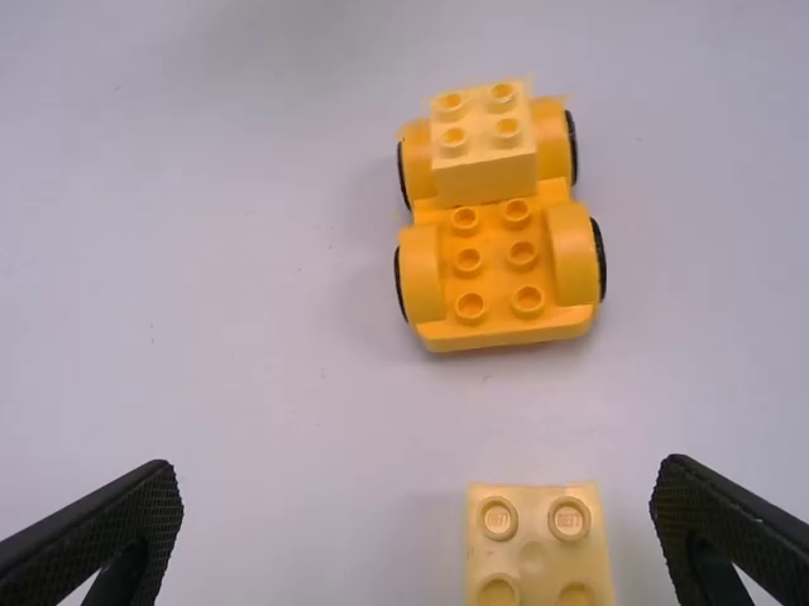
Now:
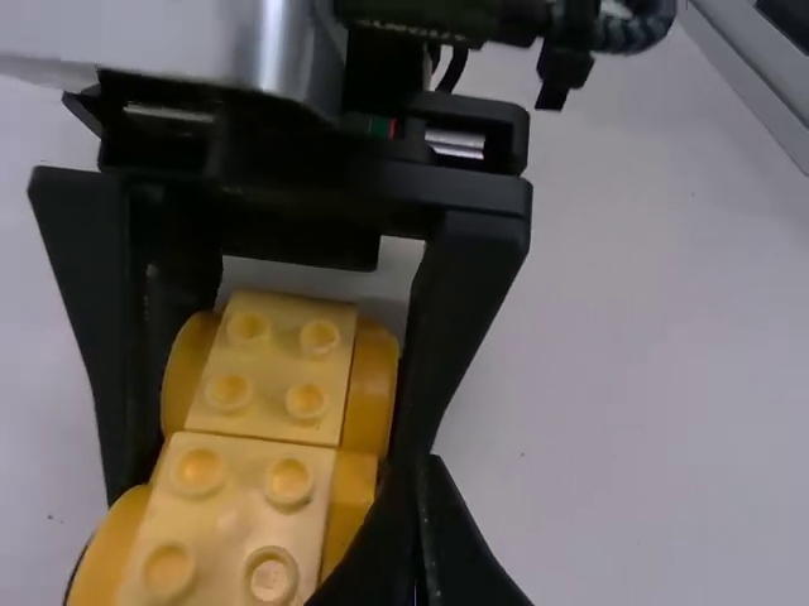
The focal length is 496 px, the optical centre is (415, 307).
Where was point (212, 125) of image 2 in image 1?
out of view
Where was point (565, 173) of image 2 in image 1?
out of view
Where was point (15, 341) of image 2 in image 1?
[278, 175]
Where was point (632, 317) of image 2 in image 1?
[748, 22]
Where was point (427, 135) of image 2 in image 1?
out of view
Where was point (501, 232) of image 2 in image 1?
out of view
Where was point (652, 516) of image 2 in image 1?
[781, 160]
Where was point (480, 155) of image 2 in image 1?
out of view
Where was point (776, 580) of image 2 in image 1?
out of view
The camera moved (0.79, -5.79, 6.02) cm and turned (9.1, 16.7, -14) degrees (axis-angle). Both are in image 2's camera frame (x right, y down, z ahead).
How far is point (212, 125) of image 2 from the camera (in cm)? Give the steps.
In image 1: out of view, so can't triangulate
Depth ≈ 10.4 cm
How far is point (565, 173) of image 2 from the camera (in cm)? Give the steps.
In image 1: out of view, so can't triangulate
Depth ≈ 25.0 cm
